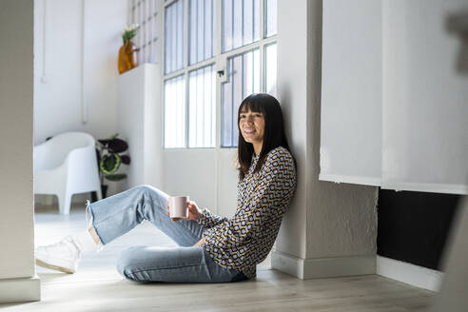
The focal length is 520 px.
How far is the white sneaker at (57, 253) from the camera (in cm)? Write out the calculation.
Opposite edges: (34, 255), (80, 255)
True span across the line of sight ≈ 19.7 cm
Apparent span = 80 − 34 = 46 px
Distance from the camera = focal length × true span / apparent span = 520 × 19.7 / 46 = 222.7 cm
